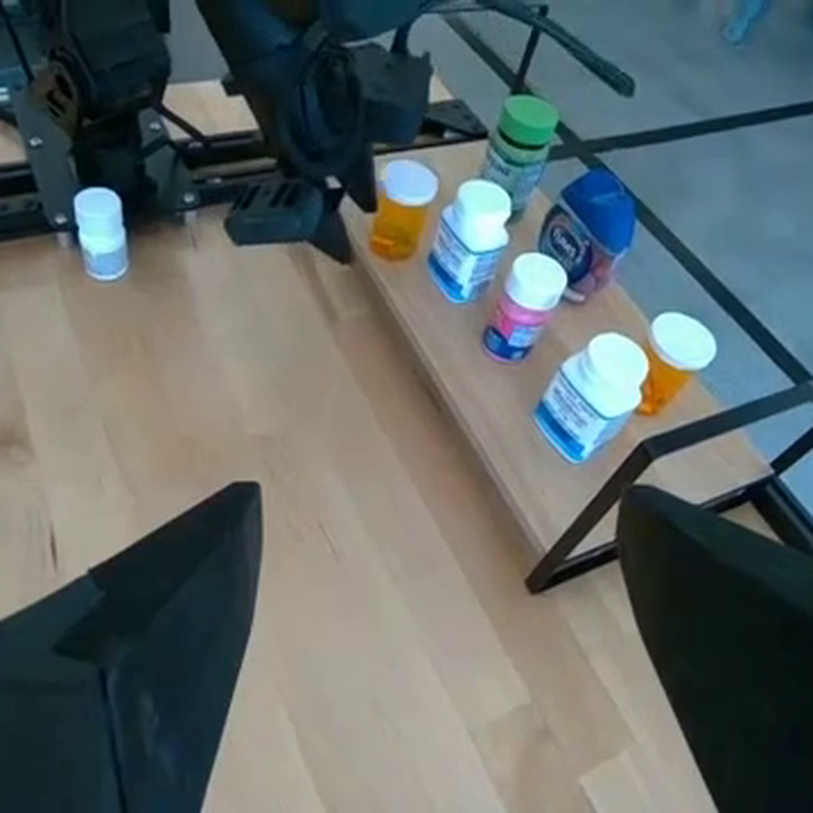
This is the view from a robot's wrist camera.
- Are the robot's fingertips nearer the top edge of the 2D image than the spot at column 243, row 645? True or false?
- true
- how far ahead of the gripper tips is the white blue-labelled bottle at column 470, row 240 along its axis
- 443 mm
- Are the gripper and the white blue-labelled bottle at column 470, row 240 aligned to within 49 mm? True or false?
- false
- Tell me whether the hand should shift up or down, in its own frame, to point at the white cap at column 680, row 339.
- down
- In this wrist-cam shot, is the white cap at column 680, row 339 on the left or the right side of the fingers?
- right
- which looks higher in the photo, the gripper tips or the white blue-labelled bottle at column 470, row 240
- the white blue-labelled bottle at column 470, row 240
